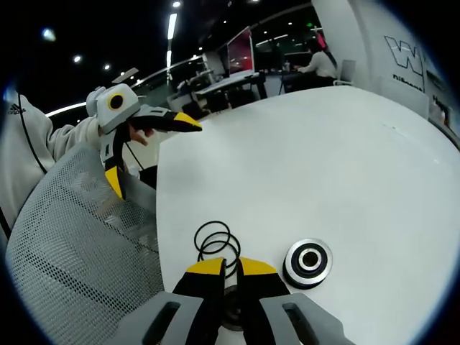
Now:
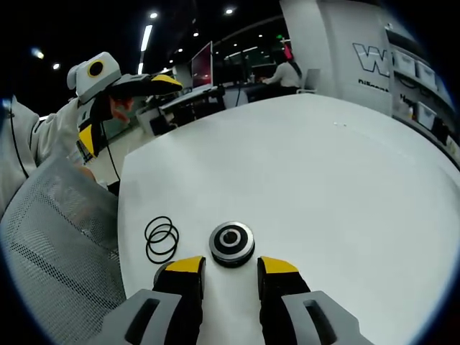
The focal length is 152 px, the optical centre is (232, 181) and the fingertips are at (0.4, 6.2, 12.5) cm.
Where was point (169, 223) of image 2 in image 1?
[226, 231]
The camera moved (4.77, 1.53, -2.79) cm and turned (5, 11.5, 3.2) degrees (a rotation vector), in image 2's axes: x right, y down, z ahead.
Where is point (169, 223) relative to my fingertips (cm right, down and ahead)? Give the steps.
Same point in image 1: (226, 231)
Lens distortion: too large to triangulate
Depth ≈ 18.3 cm
Right of the camera ≈ -8.3 cm
Down from the camera ≈ 5.5 cm
From the fingertips = (right, down, depth) − fingertips = (-8.3, 5.5, 18.3) − (0.4, 6.2, 12.5) = (-8.7, -0.7, 5.8) cm
Between the fingers? no
